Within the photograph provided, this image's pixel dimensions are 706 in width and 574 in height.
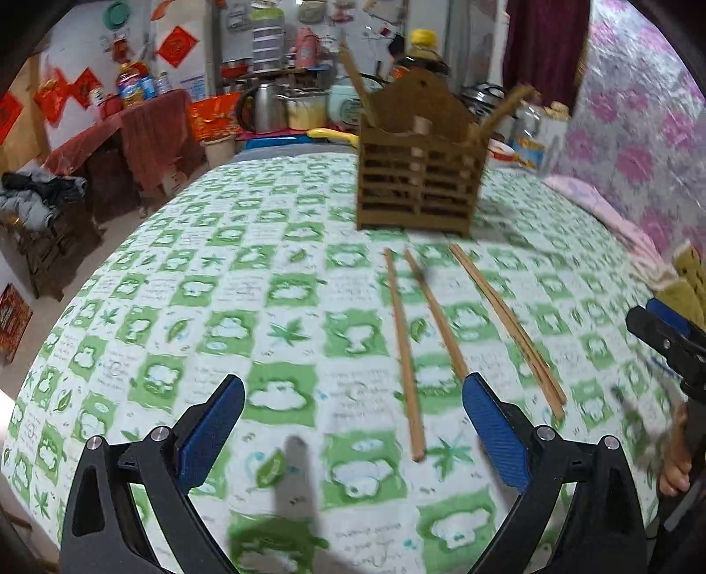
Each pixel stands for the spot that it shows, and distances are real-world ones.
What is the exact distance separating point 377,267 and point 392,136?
0.444 ft

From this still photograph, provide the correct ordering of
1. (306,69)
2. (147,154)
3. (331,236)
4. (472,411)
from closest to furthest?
(472,411) < (331,236) < (147,154) < (306,69)

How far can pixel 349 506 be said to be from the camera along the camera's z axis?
10.6 centimetres

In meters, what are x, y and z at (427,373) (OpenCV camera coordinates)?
(0.048, 0.048, 0.170)

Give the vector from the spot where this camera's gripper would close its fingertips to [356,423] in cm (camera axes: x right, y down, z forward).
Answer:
(0.1, 3.5, 1.2)

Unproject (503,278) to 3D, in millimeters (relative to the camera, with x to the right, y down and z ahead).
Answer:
(156, -23, 254)

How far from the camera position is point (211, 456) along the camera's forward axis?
0.073 meters

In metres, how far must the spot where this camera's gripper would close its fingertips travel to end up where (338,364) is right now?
0.043

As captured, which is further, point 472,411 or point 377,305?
point 377,305

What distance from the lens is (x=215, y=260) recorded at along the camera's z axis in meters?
0.250

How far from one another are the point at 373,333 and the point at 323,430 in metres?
0.080

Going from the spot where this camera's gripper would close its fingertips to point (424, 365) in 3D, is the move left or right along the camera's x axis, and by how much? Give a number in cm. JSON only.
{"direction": "right", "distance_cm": 4.7}

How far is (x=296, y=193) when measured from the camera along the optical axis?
1.262 ft

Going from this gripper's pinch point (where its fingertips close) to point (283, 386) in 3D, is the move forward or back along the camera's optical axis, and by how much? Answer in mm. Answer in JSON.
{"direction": "forward", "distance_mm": 27}

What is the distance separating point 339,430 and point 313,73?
2.293 metres

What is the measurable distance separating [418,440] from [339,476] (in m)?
0.048

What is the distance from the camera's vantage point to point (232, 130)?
5.055ft

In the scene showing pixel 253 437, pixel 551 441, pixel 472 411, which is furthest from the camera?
pixel 253 437

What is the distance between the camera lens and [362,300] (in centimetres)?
21.9

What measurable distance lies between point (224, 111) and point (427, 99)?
6.261 feet

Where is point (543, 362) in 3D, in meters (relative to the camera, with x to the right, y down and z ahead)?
(0.152, 0.049, 0.175)

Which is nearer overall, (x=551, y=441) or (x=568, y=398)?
(x=551, y=441)

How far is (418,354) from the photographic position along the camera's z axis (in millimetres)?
182

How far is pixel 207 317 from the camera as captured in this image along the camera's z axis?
194 millimetres

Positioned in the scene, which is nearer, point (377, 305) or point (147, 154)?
point (377, 305)

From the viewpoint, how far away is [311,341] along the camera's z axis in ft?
0.606

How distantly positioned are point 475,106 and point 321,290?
39.44 inches
